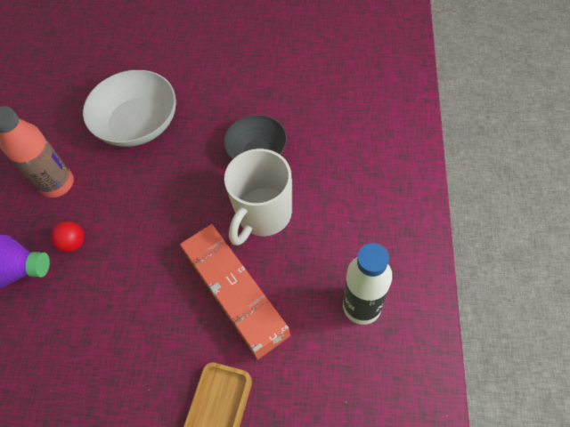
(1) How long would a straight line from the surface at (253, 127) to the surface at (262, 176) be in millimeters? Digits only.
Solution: 99
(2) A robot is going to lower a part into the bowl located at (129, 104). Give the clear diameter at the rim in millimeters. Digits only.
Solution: 129
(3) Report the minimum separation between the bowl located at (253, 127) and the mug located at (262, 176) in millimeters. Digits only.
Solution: 17
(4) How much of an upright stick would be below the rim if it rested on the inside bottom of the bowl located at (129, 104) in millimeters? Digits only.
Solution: 34
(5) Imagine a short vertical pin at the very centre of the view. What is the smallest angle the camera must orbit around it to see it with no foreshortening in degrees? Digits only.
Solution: 61
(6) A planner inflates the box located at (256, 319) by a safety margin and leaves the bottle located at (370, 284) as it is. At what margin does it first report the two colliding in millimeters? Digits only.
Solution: 71
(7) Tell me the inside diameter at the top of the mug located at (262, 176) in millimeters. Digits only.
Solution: 74
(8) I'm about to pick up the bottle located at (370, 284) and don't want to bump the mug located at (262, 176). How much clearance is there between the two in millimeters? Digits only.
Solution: 117
